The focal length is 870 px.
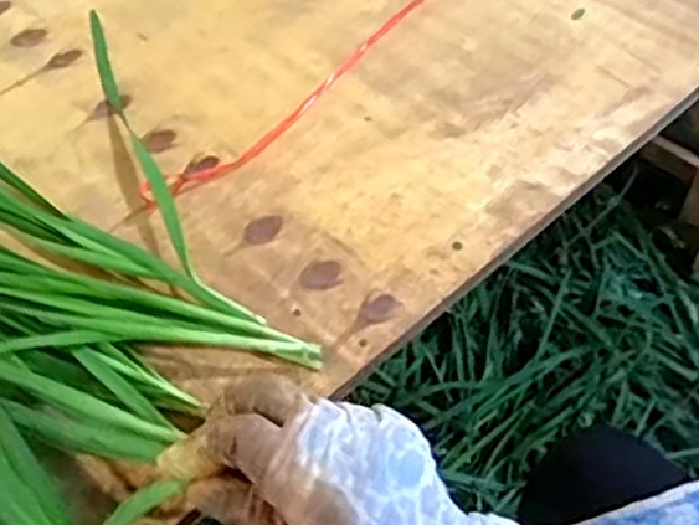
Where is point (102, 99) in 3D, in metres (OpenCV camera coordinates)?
(-0.177, -0.117, 0.612)

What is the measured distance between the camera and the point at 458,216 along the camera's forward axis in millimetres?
545

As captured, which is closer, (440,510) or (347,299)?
(440,510)

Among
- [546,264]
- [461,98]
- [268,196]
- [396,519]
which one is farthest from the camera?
[546,264]

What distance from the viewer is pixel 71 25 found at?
2.215ft

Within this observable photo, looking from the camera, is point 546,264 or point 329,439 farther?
point 546,264

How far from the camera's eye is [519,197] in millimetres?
559

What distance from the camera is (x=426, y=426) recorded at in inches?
39.78

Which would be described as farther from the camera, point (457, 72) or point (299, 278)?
point (457, 72)

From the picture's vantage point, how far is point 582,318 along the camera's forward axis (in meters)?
1.120

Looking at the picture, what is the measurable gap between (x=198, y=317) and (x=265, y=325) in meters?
0.037

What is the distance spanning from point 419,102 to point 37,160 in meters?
0.264

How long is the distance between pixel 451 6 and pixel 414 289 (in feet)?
0.941

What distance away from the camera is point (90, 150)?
1.900 ft

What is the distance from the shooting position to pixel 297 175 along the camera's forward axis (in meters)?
0.568

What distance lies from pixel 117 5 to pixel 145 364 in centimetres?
34.7

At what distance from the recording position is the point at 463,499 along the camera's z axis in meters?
1.008

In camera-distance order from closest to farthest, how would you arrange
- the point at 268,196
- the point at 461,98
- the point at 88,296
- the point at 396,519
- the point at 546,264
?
the point at 396,519, the point at 88,296, the point at 268,196, the point at 461,98, the point at 546,264

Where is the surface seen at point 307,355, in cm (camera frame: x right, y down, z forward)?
(-2.3, 4.8, 47.2)

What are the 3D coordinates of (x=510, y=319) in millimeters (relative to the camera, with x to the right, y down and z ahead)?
(199, 68, 1090)

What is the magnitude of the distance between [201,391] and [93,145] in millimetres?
210

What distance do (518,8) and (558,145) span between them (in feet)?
0.515

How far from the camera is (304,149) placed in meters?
0.582
